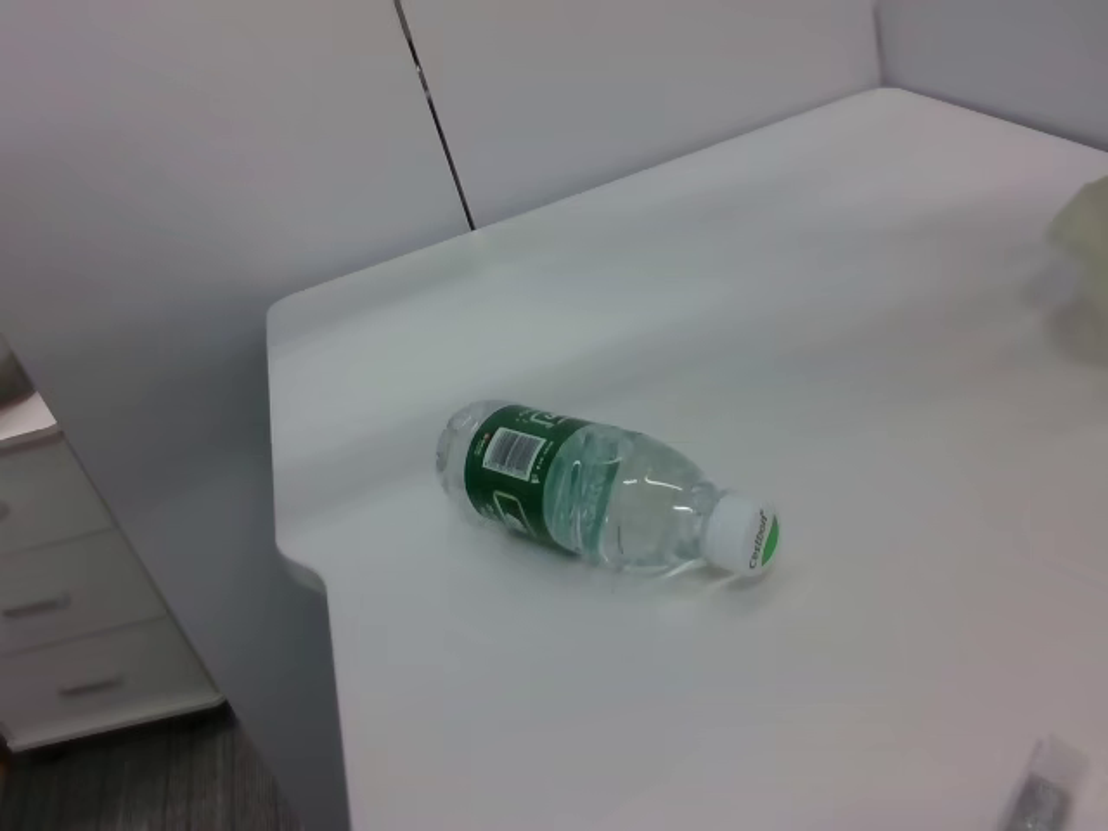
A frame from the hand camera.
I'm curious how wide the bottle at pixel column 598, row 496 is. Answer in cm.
6 centimetres.
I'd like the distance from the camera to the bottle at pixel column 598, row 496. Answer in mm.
455 millimetres.
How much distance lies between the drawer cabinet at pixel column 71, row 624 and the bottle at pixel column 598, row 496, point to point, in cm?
126 centimetres.
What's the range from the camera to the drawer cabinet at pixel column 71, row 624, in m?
1.47 metres.
